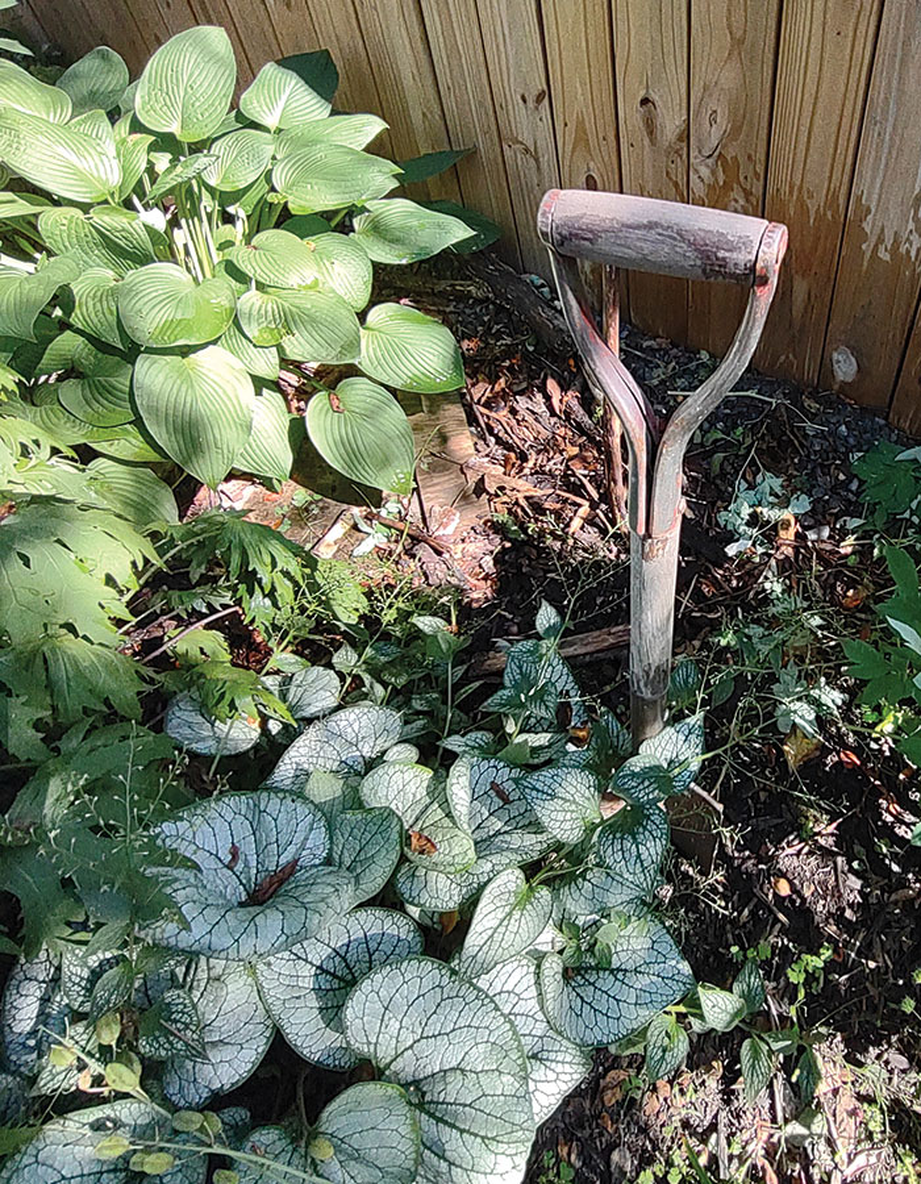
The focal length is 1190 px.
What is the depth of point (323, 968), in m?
0.697
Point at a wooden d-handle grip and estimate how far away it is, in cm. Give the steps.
Position in the image: (661, 234)
Edge pixels: (537, 216), (782, 255)
Size in the image = sqrt((782 - 537)^2 + (255 - 216)^2) = 248 px
True size ≈ 11.8 cm
Depth = focal length * true size / size in the image = 1190 * 11.8 / 248 = 56.6 cm
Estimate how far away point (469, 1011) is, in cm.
66.1
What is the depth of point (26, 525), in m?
0.805
